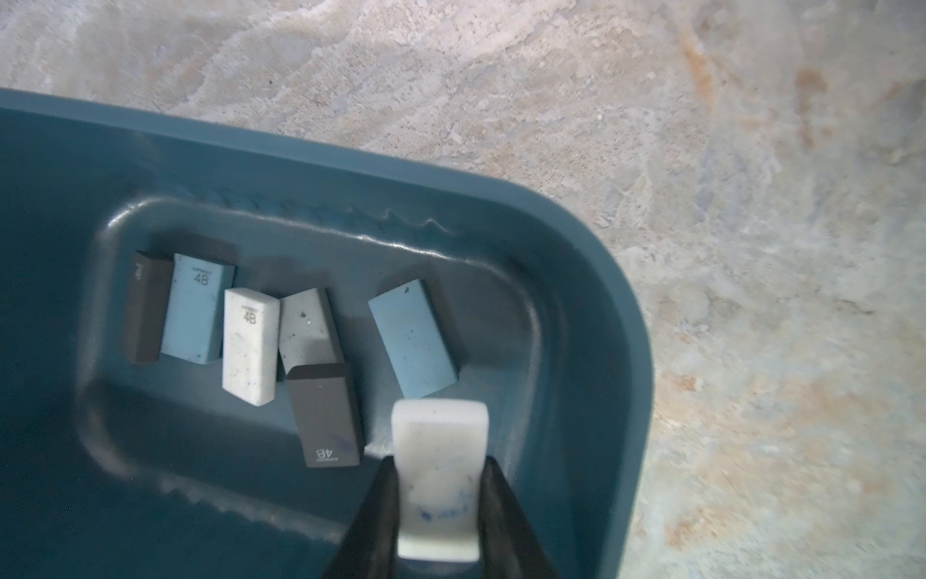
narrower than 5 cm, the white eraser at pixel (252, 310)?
yes

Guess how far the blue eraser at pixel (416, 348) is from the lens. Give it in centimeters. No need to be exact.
14 cm

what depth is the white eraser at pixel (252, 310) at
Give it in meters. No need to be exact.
0.13 m

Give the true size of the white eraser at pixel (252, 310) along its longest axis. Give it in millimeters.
46 mm

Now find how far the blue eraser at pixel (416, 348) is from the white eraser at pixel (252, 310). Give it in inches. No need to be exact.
3 in

